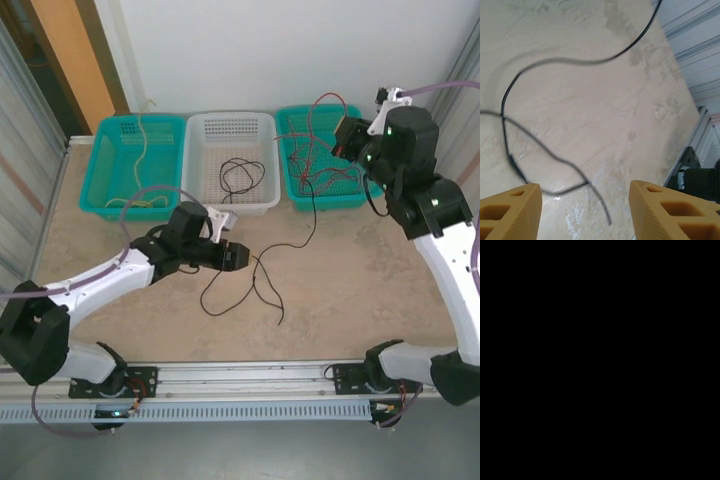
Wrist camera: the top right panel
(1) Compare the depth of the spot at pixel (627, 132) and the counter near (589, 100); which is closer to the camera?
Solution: The counter near (589, 100).
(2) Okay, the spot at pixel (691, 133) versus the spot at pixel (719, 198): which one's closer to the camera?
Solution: The spot at pixel (719, 198).
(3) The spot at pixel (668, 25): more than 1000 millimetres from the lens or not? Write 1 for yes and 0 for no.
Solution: 0
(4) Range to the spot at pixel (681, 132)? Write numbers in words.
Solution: Five hundred millimetres.
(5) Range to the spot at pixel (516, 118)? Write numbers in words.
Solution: Two hundred nineteen millimetres.
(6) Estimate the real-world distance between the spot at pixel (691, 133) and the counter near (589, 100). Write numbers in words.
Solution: Three hundred sixty-one millimetres.
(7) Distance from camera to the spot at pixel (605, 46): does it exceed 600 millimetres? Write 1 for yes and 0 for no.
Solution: 0
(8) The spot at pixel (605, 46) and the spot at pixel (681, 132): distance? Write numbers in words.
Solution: Two hundred eighty-nine millimetres.
